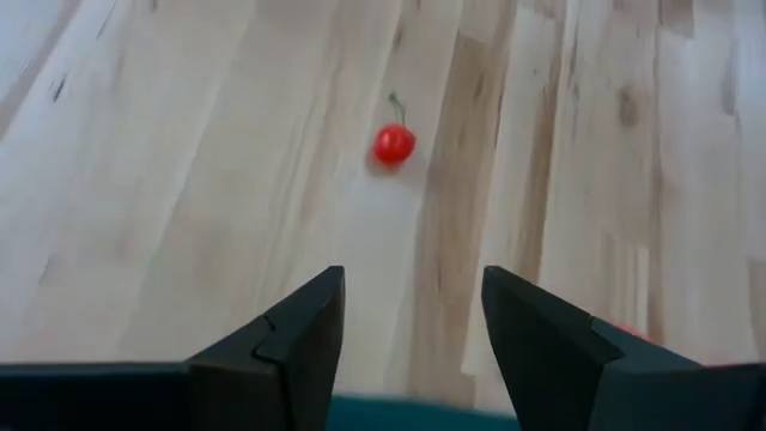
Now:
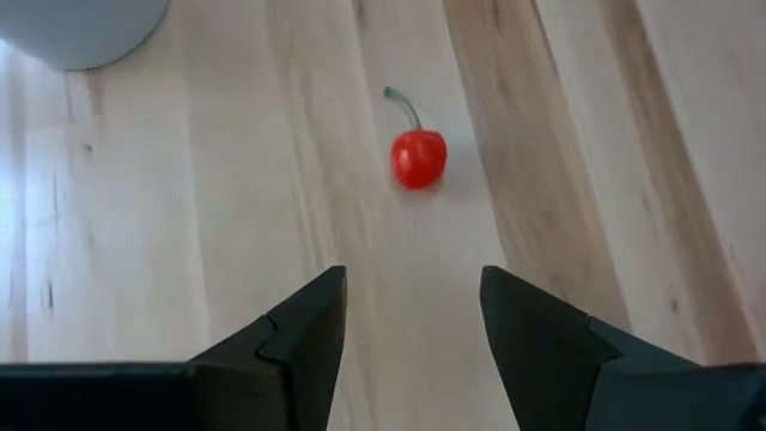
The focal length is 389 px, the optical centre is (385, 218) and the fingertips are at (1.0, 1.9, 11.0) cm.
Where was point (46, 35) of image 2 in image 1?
out of view
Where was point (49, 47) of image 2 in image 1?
out of view
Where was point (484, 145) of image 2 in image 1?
[434, 163]
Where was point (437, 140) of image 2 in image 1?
[411, 140]
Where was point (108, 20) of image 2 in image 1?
out of view
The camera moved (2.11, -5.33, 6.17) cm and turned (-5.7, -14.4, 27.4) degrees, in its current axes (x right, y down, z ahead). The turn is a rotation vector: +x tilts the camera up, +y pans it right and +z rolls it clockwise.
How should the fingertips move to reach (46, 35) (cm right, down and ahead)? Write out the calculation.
Same point in image 1: out of view, so can't triangulate
Depth ≈ 17.4 cm
Right of the camera ≈ -15.4 cm
Down from the camera ≈ -8.3 cm
From the fingertips = (right, down, depth) − fingertips = (-15.4, -8.3, 17.4) − (1.0, 1.9, 11.0) = (-16.4, -10.2, 6.4) cm
Between the fingers? no
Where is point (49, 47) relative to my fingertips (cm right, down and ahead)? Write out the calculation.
Same point in image 1: out of view, so can't triangulate
Depth ≈ 18.0 cm
Right of the camera ≈ -15.7 cm
Down from the camera ≈ -8.0 cm
From the fingertips = (right, down, depth) − fingertips = (-15.7, -8.0, 18.0) − (1.0, 1.9, 11.0) = (-16.7, -9.9, 7.0) cm
Between the fingers? no
